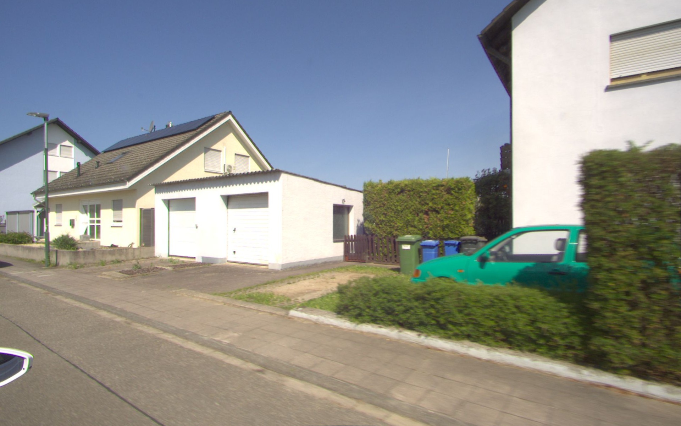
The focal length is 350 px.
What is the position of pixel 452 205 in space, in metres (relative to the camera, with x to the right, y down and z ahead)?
(3.39, -0.40, 10.65)

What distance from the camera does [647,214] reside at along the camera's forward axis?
292cm

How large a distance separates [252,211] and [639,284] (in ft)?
33.5

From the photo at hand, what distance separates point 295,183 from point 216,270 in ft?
11.4

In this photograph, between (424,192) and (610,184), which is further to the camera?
(424,192)

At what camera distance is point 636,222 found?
2.98m

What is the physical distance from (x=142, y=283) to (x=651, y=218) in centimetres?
959

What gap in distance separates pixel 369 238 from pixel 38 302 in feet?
29.5

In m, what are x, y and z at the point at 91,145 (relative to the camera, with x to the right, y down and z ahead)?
(-26.68, -7.64, 37.29)

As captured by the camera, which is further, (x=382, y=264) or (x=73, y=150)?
(x=73, y=150)

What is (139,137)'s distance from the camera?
24.2 m

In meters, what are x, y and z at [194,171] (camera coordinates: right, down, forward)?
(-7.84, -2.46, 18.63)

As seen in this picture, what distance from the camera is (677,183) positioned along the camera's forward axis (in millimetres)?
2986

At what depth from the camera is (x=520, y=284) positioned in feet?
15.7

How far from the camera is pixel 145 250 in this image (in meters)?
14.1

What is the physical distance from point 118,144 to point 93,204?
837 centimetres

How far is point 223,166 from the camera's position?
20.2m

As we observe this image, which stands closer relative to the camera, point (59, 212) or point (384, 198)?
point (384, 198)

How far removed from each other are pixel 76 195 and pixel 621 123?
987 inches

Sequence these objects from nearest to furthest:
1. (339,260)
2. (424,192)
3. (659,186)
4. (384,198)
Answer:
(659,186), (424,192), (384,198), (339,260)

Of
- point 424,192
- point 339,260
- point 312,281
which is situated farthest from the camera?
point 339,260

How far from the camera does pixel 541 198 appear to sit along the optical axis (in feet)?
29.2

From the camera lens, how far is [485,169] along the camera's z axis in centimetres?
1386
